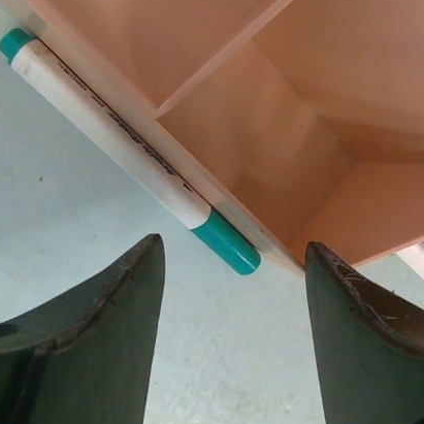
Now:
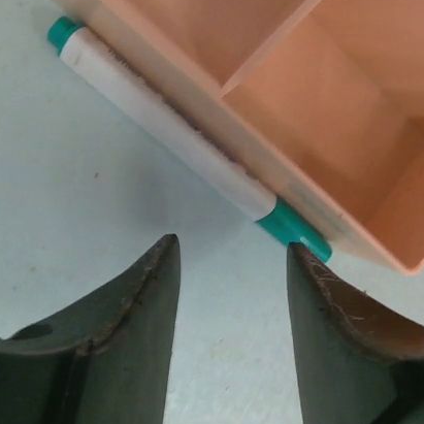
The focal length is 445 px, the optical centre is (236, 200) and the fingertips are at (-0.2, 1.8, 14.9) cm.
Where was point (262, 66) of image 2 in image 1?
[198, 89]
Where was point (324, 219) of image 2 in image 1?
[251, 233]
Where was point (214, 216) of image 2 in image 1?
[152, 222]
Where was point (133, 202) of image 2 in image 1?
[75, 206]
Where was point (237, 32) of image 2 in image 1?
[180, 55]
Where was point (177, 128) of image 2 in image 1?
[120, 140]
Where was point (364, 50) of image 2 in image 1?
[299, 77]
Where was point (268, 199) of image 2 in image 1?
[203, 210]
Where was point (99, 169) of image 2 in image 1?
[44, 173]
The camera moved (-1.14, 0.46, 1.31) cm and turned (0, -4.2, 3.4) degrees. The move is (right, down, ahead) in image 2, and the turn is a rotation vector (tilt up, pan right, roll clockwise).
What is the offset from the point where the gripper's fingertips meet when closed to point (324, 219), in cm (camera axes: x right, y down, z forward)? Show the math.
In image 1: (251, 233)
Lens distortion: small
Without the rotation = (251, 233) rotated by (0, 4.2, -3.4) degrees = (286, 231)
Parallax in x = 286 − 324 = -38 px
Pixels from centre = 286 − 236 = 50 px
Depth = (focal length × move right − pixels from centre × move ahead) ÷ parallax = (445 × (-1.14) − 50 × 1.31) ÷ (-38) = (-507.3 − 65.5) ÷ (-38) = -572.8 ÷ (-38) = 15.1 cm
Right of the camera = (x − centre x) × depth ÷ focal length = (324 − 236) × 15.1 ÷ 445 = 3.0 cm
Down from the camera = (y − centre y) × depth ÷ focal length = (219 − 200) × 15.1 ÷ 445 = 0.6 cm
From the fingertips = (right, down, depth) − fingertips = (3.0, 0.6, 15.1) − (-0.2, 1.8, 14.9) = (3.2, -1.2, 0.2) cm
Between the fingers? maybe
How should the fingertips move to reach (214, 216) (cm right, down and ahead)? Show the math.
In image 1: (152, 222)
Lens distortion: small
Without the rotation = (152, 222) rotated by (0, 4.2, -3.4) degrees = (187, 226)
Parallax in x = 187 − 214 = -27 px
Pixels from centre = 187 − 236 = -49 px
Depth = (focal length × move right − pixels from centre × move ahead) ÷ parallax = (445 × (-1.14) − (-49) × 1.31) ÷ (-27) = (-507.3 − (-64.19)) ÷ (-27) = -443.11 ÷ (-27) = 16.4 cm
Right of the camera = (x − centre x) × depth ÷ focal length = (214 − 236) × 16.4 ÷ 445 = -0.8 cm
Down from the camera = (y − centre y) × depth ÷ focal length = (216 − 200) × 16.4 ÷ 445 = 0.6 cm
From the fingertips = (right, down, depth) − fingertips = (-0.8, 0.6, 16.4) − (-0.2, 1.8, 14.9) = (-0.6, -1.2, 1.5) cm
Between the fingers? no
